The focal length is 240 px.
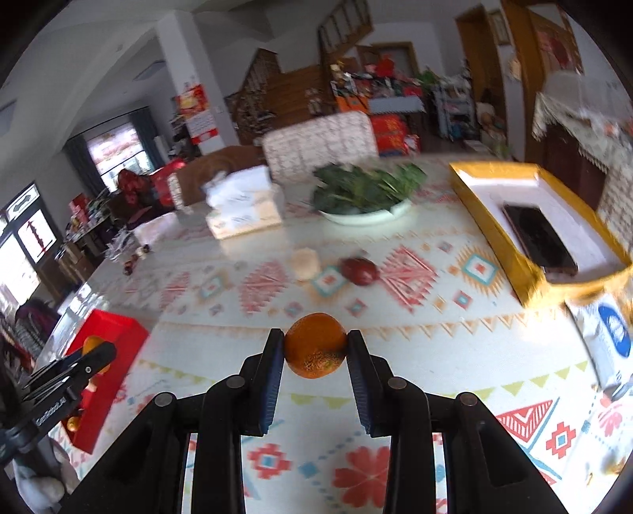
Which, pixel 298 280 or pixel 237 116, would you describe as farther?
pixel 237 116

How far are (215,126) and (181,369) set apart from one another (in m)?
2.675

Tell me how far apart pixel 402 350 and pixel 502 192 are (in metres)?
0.366

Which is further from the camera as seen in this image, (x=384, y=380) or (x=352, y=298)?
(x=352, y=298)

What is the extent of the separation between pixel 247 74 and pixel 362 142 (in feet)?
11.775

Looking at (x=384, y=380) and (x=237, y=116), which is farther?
(x=237, y=116)

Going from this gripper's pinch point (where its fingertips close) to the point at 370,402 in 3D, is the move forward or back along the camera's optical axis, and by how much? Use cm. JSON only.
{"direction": "back", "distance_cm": 5.8}

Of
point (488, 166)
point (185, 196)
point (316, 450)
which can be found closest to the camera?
point (316, 450)

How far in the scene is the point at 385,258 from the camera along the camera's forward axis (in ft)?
0.963

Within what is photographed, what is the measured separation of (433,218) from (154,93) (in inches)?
313.05

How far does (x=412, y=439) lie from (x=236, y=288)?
0.312m

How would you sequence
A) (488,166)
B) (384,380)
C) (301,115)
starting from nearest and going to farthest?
1. (384,380)
2. (488,166)
3. (301,115)

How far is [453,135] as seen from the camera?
2.767m

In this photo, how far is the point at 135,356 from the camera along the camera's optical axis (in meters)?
0.274

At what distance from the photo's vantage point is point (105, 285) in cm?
52.3

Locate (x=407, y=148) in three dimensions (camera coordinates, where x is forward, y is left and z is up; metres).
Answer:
(2.115, -0.971, 1.274)

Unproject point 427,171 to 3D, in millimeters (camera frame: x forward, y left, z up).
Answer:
(466, -256, 228)

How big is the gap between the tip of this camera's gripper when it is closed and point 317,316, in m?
0.016

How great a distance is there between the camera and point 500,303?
19.4cm

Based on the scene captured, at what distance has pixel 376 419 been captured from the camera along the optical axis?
0.214 feet

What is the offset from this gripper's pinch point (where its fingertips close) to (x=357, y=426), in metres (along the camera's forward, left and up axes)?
(0.030, -0.034, -0.082)

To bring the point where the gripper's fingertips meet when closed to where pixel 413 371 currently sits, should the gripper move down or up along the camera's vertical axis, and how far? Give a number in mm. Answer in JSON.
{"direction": "down", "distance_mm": 47}

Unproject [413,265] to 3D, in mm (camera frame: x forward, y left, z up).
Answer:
(272, -119, 9)

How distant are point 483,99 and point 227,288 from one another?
4068 mm

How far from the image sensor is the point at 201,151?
2331 millimetres

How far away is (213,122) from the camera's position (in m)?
2.078

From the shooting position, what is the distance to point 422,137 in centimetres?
280.4
